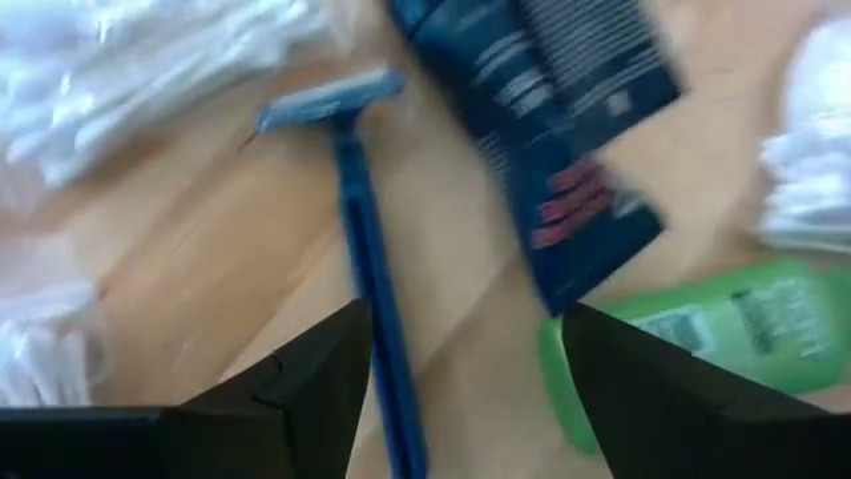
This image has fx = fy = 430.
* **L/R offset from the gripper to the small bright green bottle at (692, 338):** Right: 5.9 cm
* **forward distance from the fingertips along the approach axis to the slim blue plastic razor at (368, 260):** 1.3 cm
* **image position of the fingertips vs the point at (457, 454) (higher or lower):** Higher
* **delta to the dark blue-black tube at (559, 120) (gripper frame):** Right: 2.2 cm, up: 4.8 cm, forward: 1.4 cm
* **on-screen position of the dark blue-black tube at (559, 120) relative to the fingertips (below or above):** Above
